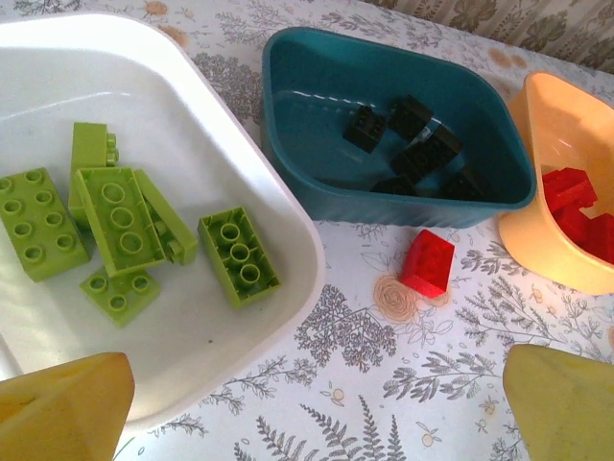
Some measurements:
Q: If a reach ended at the red lego seen at (425, 274) instead of the lime green brick seen at (45, 239), which way must the arm go to fix it, left or right?
A: Left
Q: A person faces the camera. To push the red lego seen at (425, 274) toward the lime green brick seen at (45, 239), which way should they slide it, their left or right?
A: Right
